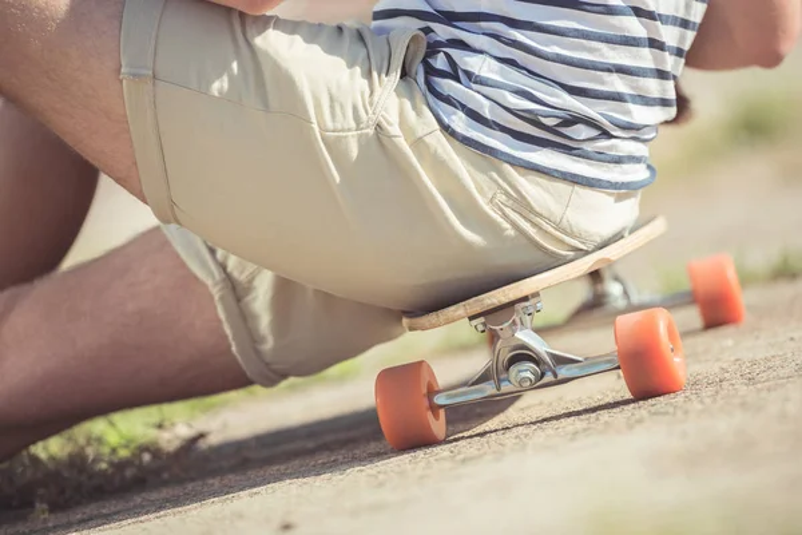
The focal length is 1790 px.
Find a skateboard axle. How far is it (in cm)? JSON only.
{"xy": [519, 359], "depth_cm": 142.3}
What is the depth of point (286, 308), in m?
1.508
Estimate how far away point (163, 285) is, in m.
1.538
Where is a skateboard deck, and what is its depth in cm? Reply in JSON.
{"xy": [540, 278], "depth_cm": 138.1}
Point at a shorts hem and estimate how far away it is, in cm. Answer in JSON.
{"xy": [223, 304], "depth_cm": 150.3}
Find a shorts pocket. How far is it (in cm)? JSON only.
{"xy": [538, 228], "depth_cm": 139.6}
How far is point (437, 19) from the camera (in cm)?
141.0
